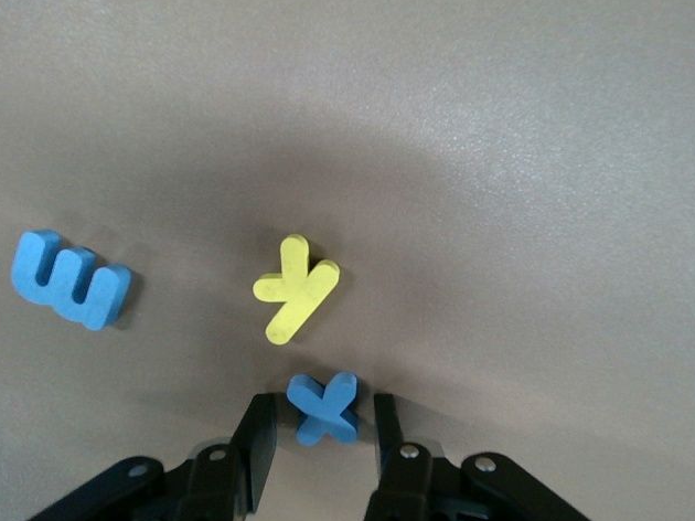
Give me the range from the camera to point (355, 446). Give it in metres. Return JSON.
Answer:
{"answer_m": 0.157}
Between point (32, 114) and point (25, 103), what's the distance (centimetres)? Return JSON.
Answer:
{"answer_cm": 0.4}
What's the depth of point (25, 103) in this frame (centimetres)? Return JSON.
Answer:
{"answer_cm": 14.0}
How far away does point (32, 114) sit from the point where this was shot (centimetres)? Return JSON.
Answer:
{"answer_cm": 14.1}
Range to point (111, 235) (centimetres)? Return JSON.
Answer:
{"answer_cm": 14.8}
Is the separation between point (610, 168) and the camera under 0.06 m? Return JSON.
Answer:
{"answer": false}
